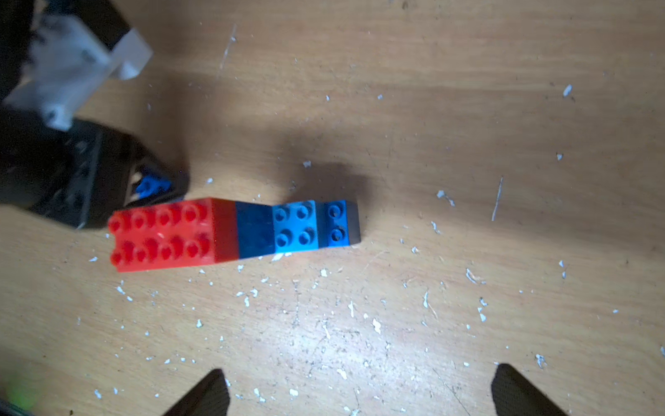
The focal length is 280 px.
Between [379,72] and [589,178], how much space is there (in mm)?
175

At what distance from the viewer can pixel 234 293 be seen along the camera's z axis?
0.887ft

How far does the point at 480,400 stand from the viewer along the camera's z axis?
0.199 m

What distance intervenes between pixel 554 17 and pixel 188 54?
1.066ft

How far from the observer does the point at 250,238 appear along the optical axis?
17.0cm

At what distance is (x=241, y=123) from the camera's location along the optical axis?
28.0cm

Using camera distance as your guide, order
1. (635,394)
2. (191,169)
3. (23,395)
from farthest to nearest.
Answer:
(23,395)
(191,169)
(635,394)

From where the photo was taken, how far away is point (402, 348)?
0.219 meters

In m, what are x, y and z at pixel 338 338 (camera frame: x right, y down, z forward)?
(0.006, 0.104, 0.236)

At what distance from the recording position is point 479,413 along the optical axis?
19.9 cm

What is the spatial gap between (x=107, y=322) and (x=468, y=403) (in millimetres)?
364

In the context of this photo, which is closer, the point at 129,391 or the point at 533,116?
the point at 533,116

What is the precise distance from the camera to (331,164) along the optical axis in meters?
0.248

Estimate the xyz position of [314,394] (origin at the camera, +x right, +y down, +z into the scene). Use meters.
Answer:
(-0.015, 0.152, 0.240)

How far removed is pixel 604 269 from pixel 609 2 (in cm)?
17.7

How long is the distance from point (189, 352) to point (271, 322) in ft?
0.313

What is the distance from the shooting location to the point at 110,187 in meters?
0.201

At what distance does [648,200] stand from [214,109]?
1.177 feet

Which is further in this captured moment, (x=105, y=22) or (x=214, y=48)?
(x=214, y=48)

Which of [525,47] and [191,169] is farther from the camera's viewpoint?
[191,169]

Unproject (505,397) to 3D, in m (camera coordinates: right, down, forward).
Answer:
(0.056, 0.057, 0.084)

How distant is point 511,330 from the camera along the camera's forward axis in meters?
0.196

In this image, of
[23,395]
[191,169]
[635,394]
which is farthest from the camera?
[23,395]
